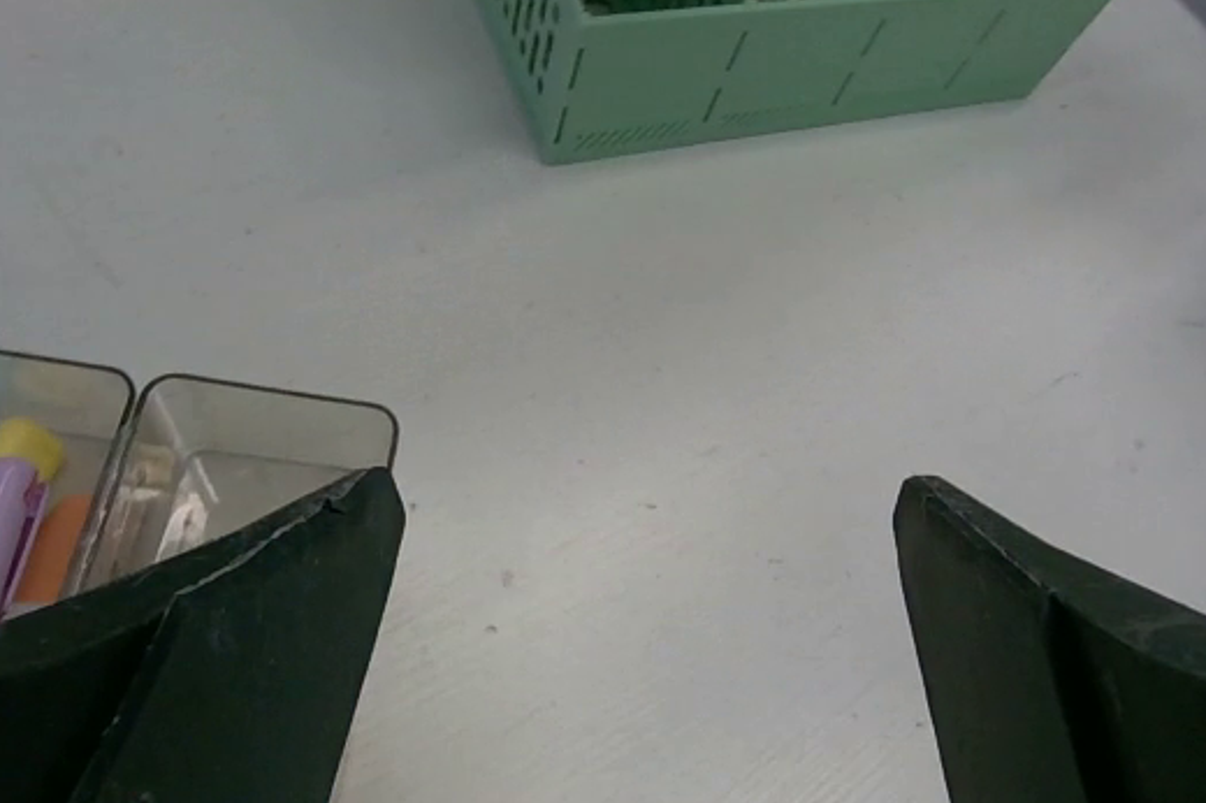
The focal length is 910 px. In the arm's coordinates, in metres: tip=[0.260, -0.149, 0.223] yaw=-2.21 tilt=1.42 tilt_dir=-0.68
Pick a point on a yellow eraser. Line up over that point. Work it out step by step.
Yellow eraser: at (22, 439)
Going straight down, the gripper lands at: (492, 720)
Gap right in the picture ≈ -0.166 m
Gap up in the picture ≈ 0.074 m
Picture right, in the arm's axes = (cos(yaw), sin(yaw)) = (cos(-2.21), sin(-2.21)) = (-0.597, -0.803)
Picture up, in the arm's axes = (-sin(yaw), cos(yaw)) = (0.803, -0.597)
Move = gap right * picture right + gap up * picture up = -0.166 * (-0.597, -0.803) + 0.074 * (0.803, -0.597) = (0.159, 0.089) m
Goal = tip + move = (0.260, -0.149) + (0.159, 0.089) = (0.419, -0.060) m
Length of the move = sqrt(0.159^2 + 0.089^2) = 0.182 m
Lined up before the move (within 0.02 m)? 0.182 >= 0.02, so no
